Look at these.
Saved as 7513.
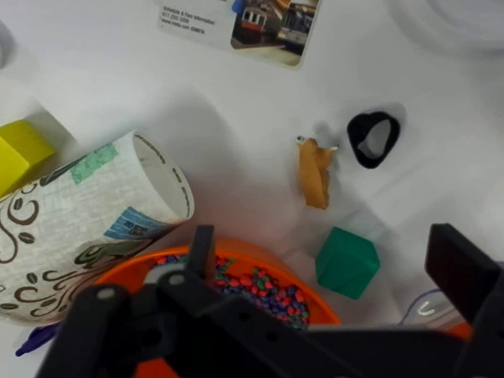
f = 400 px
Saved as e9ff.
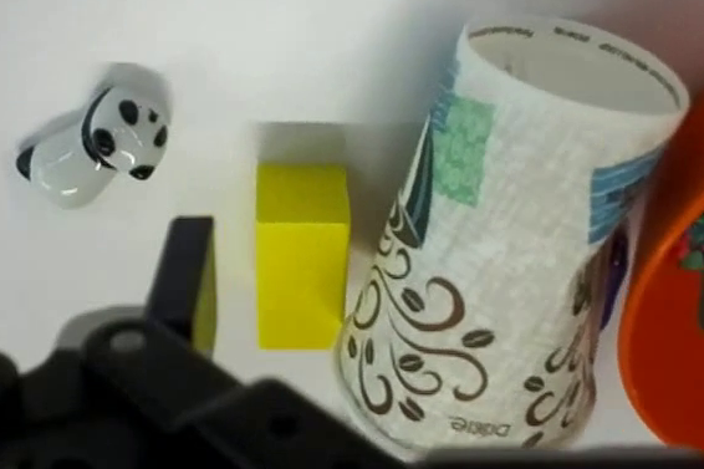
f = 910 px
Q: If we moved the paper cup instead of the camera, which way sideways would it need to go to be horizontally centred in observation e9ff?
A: left
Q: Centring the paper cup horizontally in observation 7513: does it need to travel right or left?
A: right
